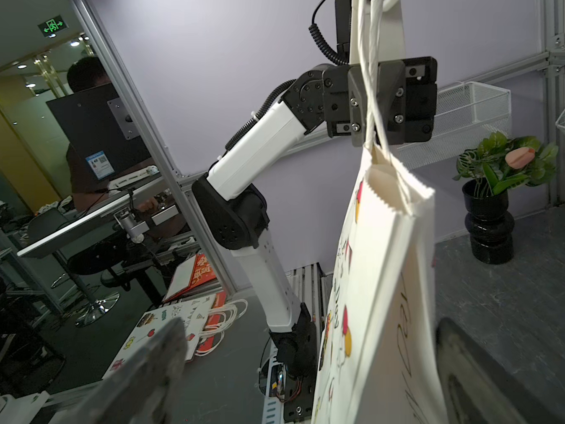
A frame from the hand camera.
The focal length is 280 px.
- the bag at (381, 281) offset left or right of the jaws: 2 cm right
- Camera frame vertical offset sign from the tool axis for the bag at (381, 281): Up
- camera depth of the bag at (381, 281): 8 cm
